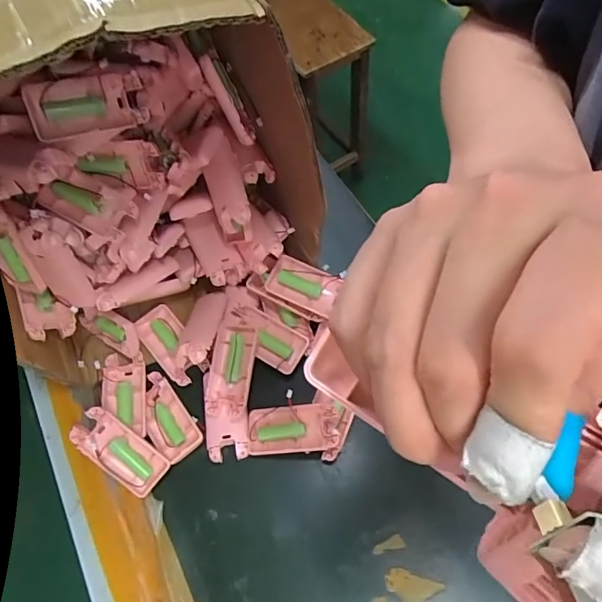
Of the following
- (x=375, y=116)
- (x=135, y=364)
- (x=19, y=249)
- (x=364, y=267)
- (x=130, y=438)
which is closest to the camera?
(x=364, y=267)

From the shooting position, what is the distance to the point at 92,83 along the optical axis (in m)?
0.40

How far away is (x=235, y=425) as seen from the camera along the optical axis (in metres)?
0.48

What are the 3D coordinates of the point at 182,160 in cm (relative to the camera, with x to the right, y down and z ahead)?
(-10.8, -12.8, 43.3)

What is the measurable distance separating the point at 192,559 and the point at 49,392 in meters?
0.22

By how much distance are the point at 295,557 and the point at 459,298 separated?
1.320 feet

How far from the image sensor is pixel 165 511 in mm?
464

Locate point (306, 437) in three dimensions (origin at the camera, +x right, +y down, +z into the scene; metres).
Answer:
(0.006, 0.136, 0.471)

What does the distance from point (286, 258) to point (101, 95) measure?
0.738ft

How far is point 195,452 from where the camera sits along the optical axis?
479 millimetres

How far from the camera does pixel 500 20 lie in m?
0.26

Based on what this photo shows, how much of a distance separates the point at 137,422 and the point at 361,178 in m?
1.15

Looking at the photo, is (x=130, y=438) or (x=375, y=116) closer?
(x=130, y=438)

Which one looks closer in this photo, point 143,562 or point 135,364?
point 143,562

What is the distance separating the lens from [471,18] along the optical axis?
284mm

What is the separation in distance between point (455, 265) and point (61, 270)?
16.04 inches

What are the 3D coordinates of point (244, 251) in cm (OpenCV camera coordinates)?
(-5.9, -5.2, 49.9)

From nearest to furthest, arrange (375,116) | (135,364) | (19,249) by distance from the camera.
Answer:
(19,249), (135,364), (375,116)

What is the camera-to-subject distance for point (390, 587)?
1.387ft

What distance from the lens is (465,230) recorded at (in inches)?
4.87

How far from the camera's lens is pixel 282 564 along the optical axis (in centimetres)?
43.8

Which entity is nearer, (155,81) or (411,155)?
(155,81)

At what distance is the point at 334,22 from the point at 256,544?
42.50 inches
